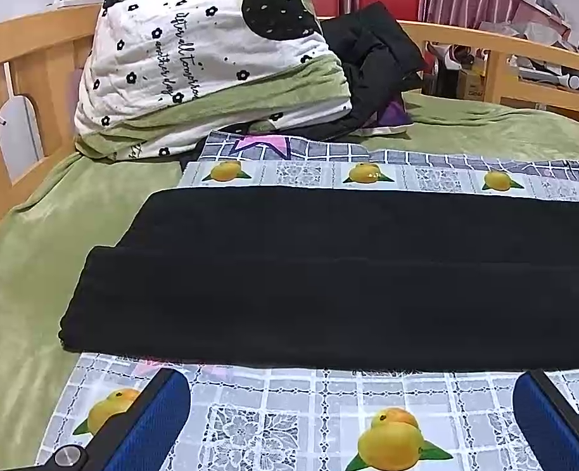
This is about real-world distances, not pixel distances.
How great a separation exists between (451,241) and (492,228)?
82 millimetres

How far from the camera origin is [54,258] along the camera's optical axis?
52.6 cm

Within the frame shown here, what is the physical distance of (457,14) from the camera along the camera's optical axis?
6.801ft

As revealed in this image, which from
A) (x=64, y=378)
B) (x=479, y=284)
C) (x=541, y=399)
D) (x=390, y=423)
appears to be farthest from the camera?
(x=479, y=284)

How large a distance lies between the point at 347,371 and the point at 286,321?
0.08 m

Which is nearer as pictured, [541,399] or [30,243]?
[541,399]

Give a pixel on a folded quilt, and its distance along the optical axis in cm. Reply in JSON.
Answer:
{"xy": [206, 44], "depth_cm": 72.0}

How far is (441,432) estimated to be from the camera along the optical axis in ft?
0.91

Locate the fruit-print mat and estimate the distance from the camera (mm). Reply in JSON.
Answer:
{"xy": [396, 456], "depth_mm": 265}

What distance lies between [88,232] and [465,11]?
2515 millimetres

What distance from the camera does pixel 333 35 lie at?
91.1cm

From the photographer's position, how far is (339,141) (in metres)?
0.82

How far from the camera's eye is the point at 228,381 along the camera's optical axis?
34.2 cm

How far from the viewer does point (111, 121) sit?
803 mm

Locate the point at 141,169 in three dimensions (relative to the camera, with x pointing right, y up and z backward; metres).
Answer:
(-0.320, 0.142, -0.789)

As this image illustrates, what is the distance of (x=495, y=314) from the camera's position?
36.1 centimetres

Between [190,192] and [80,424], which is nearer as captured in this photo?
[80,424]

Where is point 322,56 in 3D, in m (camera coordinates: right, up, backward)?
(0.057, 0.376, -0.755)

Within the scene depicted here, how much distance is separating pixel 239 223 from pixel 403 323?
27.5 cm
